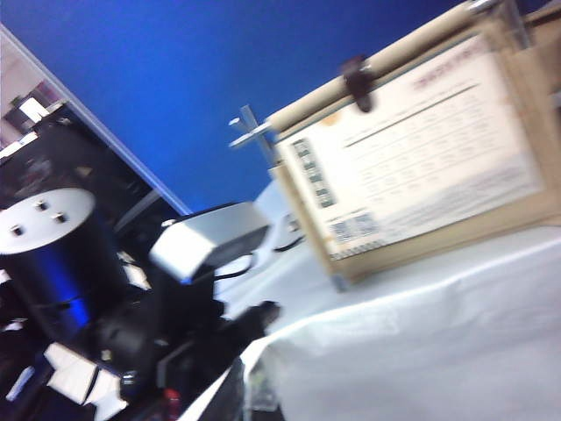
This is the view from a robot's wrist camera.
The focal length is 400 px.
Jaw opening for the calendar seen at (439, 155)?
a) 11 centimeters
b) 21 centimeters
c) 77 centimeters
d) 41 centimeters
a)

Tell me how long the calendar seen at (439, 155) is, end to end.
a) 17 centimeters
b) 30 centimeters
a)

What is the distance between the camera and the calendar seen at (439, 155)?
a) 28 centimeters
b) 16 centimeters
a)

